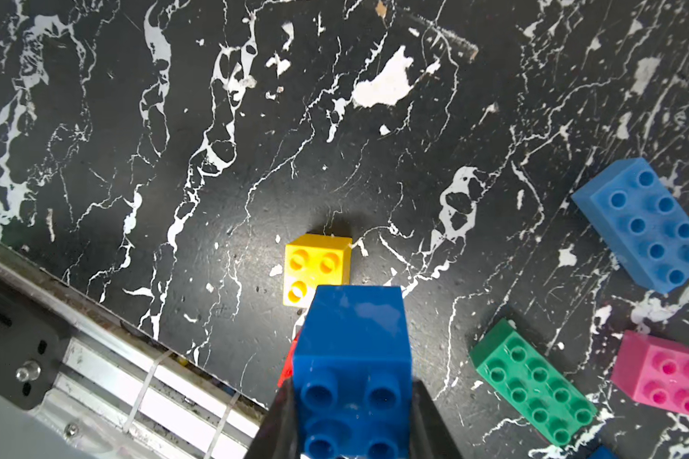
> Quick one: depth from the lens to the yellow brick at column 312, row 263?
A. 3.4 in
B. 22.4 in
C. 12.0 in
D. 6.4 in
D
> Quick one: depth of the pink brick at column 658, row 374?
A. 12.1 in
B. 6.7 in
B
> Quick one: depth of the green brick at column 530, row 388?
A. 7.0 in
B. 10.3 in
A
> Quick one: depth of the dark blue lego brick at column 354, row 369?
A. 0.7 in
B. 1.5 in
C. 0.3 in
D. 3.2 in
D
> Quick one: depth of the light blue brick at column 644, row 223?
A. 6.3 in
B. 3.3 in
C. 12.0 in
A
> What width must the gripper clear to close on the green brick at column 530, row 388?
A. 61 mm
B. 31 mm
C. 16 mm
B
